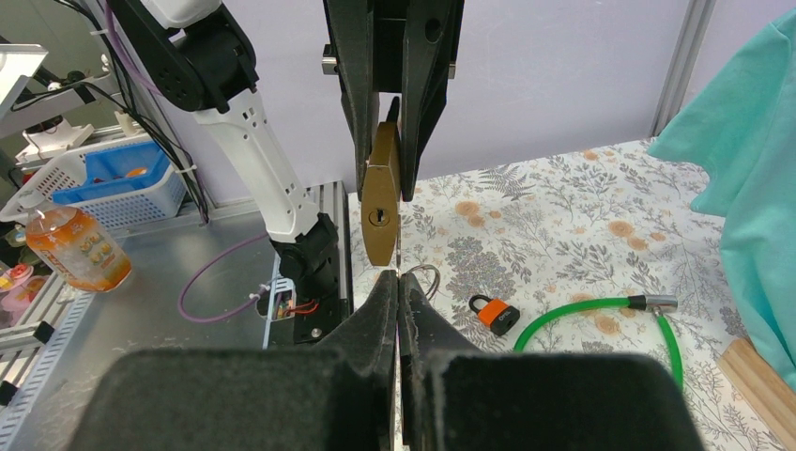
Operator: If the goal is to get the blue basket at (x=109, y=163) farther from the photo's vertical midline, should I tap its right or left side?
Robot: Right
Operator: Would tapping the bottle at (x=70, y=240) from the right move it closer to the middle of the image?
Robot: No
